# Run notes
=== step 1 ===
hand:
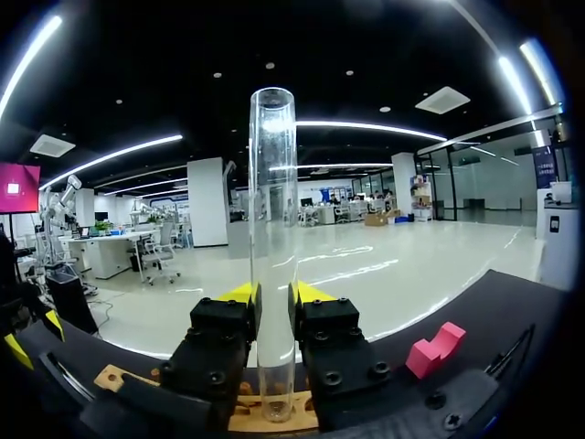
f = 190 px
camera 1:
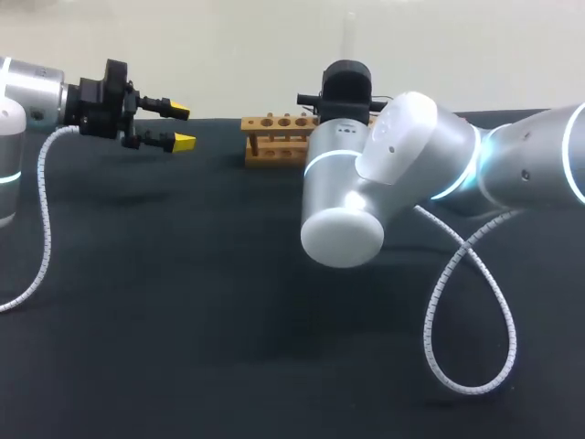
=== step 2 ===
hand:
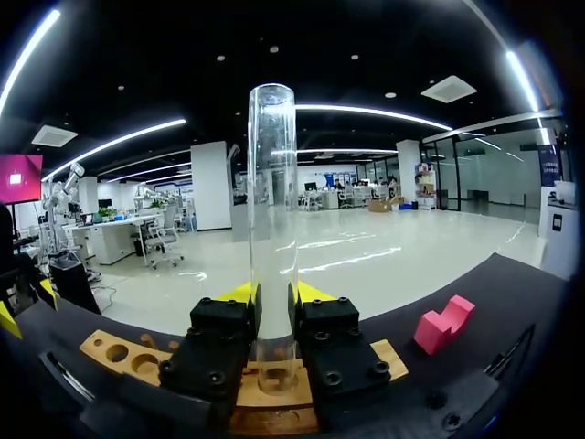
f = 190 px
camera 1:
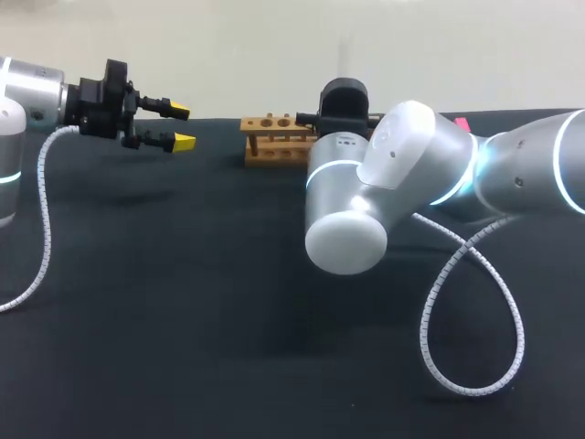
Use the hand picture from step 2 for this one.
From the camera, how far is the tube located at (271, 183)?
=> 0.09 m
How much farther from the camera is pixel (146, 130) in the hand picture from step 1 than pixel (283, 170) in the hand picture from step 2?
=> 2.75 m
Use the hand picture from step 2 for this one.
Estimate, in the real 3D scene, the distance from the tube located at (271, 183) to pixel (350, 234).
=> 3.69 m
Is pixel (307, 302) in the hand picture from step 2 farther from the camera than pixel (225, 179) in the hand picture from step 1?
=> No
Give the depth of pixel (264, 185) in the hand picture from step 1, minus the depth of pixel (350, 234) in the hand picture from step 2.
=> -3.41 m
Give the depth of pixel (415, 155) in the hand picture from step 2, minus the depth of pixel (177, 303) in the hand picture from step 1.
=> 2.96 m
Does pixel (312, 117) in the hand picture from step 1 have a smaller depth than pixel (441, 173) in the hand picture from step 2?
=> Yes
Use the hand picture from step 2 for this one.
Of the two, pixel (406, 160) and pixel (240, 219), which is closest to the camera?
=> Pixel (240, 219)
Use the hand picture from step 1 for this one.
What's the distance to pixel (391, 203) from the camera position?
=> 5.31 m
